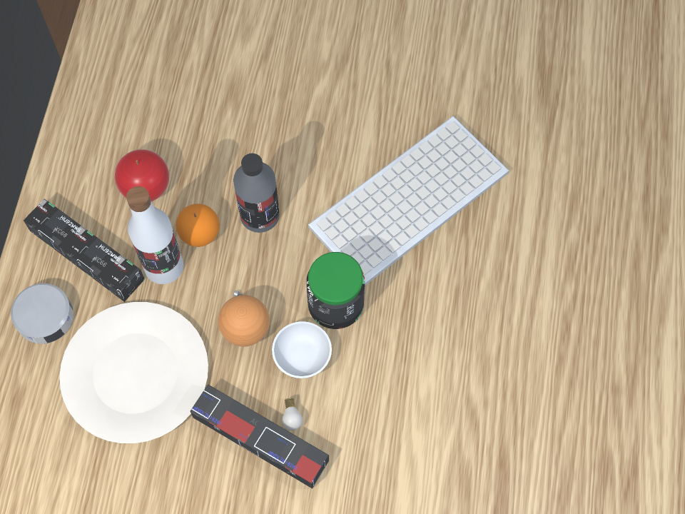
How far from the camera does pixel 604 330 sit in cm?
158.6

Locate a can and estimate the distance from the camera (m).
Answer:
(42, 313), 1.557 m

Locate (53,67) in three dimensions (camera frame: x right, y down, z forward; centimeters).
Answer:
(-61.9, -40.6, 229.9)

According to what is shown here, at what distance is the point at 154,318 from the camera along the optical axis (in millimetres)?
1580

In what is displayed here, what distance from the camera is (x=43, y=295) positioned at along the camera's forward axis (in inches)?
61.77

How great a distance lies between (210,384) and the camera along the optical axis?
155.1 centimetres

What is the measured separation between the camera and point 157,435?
1506mm

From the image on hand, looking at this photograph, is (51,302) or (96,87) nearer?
(51,302)

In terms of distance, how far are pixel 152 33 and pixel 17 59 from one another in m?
0.432

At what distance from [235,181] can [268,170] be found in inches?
2.03

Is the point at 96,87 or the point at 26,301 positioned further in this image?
the point at 96,87

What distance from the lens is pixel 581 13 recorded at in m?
1.818

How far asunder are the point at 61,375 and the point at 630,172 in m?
0.924

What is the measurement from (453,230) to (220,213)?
361 millimetres

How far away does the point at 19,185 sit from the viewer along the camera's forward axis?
7.211 feet

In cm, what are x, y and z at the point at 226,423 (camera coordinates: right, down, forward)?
(-16.1, 23.1, 149.0)

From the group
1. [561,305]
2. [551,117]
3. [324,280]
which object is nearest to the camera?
[324,280]

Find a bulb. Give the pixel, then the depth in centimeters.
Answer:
[291,415], 150.3 centimeters

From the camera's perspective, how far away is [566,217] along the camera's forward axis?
1.661 meters
